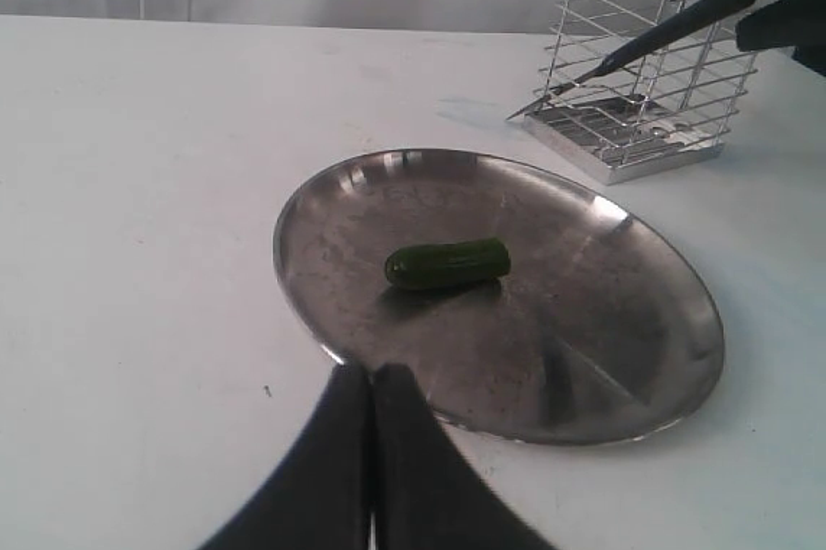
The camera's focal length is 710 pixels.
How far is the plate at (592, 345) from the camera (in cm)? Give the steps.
True span ≈ 25.3 cm
Opposite edges: (280, 215), (716, 379)
Apparent span = √((716 - 280)² + (379 - 215)²) = 466 px
Depth = focal length × true span / apparent span = 710 × 25.3 / 466 = 38.5 cm
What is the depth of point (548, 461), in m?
0.32
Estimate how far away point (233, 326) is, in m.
0.36
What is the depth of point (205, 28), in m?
0.69
